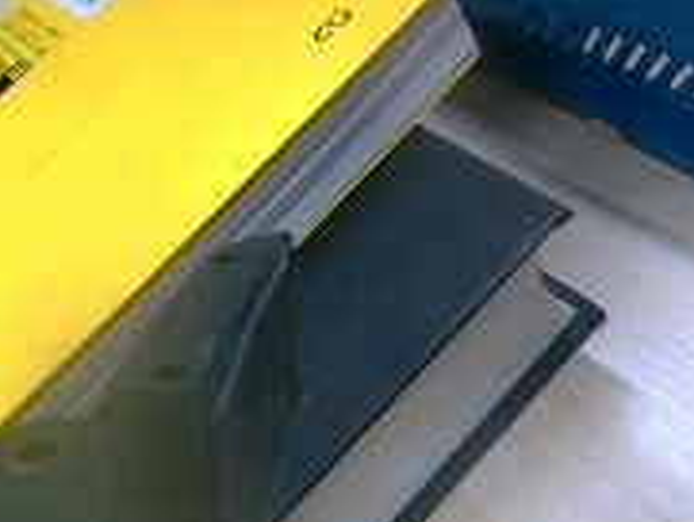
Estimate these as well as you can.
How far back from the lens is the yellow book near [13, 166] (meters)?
Its depth is about 0.192 meters.
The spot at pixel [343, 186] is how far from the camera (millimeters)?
Maybe 161 millimeters.
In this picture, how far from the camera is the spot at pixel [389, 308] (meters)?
Its depth is about 0.145 meters.
